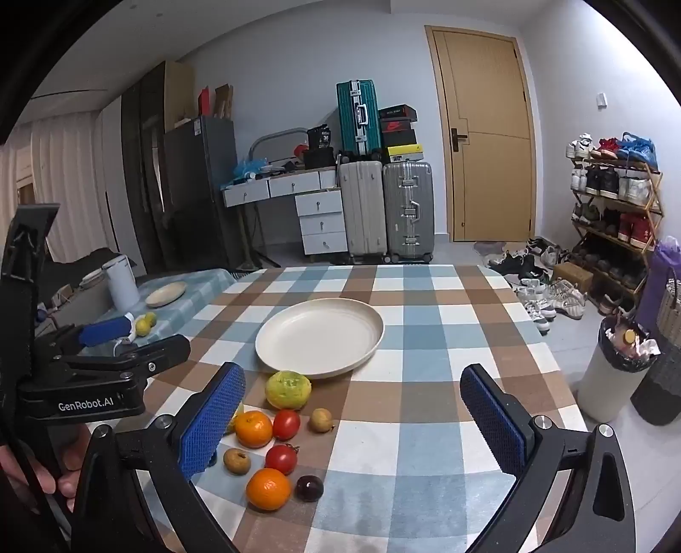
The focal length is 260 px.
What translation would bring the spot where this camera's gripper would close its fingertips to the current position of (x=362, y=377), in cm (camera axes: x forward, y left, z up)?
(19.9, -1.2, -7.1)

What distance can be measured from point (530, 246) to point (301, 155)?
2.08 metres

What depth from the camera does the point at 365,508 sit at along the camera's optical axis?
0.558 feet

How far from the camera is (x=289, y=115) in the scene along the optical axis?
1922mm

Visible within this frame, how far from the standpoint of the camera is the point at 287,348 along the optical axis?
391 mm

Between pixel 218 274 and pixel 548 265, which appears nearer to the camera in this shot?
pixel 218 274

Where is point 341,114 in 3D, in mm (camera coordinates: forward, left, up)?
(1554, 81, 1290)

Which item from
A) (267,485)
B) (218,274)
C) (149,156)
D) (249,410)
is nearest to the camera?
(267,485)

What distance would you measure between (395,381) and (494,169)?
238.5 centimetres

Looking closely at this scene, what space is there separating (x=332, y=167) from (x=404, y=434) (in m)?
1.87

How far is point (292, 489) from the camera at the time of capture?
0.625ft

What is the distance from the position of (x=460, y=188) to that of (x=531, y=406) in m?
2.27

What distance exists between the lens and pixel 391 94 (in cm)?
175.3

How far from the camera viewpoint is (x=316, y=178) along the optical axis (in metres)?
1.76

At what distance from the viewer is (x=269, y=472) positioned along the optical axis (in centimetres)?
17.5

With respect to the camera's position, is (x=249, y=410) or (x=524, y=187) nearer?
(x=249, y=410)

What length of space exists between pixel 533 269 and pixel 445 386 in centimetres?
158.9

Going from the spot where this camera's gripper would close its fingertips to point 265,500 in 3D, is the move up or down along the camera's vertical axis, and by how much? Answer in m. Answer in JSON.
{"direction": "down", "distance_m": 0.132}

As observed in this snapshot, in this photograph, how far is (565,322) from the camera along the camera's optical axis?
3.248 feet

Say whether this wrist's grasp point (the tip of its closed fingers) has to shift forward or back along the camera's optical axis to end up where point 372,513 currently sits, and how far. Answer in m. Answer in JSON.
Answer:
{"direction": "forward", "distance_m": 0.037}

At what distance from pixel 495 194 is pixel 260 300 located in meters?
2.32

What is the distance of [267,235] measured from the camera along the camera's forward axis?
242.8 cm

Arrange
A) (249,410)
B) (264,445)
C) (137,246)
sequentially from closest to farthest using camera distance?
(264,445)
(249,410)
(137,246)

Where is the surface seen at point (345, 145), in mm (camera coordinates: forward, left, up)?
(1666, 54, 1074)

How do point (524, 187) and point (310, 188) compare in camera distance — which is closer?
point (310, 188)

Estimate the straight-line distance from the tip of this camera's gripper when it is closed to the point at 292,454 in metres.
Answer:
0.15

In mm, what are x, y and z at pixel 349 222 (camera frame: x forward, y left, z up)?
(1861, 23, 526)
